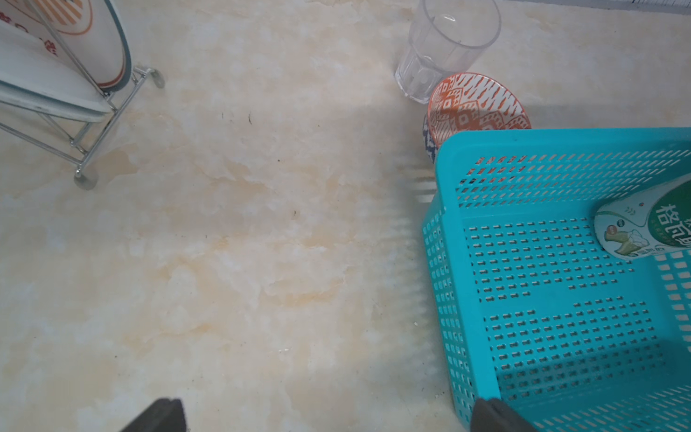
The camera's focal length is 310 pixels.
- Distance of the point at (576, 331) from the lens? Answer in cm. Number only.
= 35.4
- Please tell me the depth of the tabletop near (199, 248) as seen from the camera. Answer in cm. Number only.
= 27.3
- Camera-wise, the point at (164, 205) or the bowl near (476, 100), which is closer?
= point at (164, 205)
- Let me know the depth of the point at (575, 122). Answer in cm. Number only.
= 44.7
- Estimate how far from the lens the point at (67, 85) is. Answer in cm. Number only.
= 17.3
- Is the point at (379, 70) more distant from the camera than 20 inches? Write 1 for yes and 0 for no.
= 0
